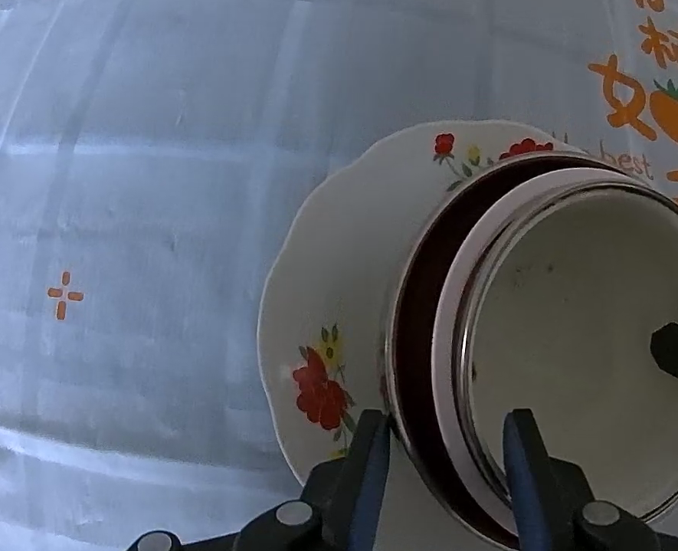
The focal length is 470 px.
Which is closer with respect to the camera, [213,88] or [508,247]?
[508,247]

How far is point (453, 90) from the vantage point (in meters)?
0.229

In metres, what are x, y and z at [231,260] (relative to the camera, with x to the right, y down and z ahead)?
(-0.047, -0.007, 0.203)

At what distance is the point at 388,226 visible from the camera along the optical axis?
0.177 metres

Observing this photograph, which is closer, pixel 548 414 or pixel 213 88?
pixel 548 414

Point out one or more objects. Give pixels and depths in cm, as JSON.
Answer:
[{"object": "bowl", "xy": [592, 326], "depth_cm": 15.5}, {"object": "table", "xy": [132, 119], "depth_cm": 21.2}, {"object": "plate", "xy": [325, 264], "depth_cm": 16.7}]

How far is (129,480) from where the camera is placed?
0.596ft

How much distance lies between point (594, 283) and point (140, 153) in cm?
20.7

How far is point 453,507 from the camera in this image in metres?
0.111

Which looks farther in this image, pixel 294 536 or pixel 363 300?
pixel 363 300

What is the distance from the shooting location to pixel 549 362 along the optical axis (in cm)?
15.6

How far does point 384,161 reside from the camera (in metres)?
0.171

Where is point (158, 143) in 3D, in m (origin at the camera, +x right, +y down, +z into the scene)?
(-0.089, -0.063, 0.210)

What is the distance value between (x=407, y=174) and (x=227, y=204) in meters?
0.083

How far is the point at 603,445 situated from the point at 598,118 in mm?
192

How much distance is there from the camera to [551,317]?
0.517ft

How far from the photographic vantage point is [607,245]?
14.6 cm

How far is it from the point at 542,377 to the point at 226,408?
0.421 feet
